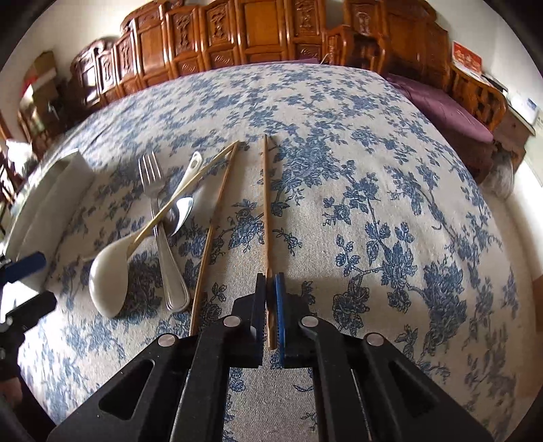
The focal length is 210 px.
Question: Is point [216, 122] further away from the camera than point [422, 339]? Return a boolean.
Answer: True

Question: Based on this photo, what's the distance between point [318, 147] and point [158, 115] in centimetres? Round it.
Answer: Around 32 cm.

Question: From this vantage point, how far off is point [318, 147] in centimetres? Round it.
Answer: Around 20 cm.

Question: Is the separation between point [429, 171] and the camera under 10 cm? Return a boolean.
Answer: False

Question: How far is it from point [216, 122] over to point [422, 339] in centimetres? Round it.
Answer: Around 32 cm.

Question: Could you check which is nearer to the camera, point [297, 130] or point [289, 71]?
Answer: Point [297, 130].

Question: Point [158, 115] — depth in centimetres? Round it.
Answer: Around 32 cm.

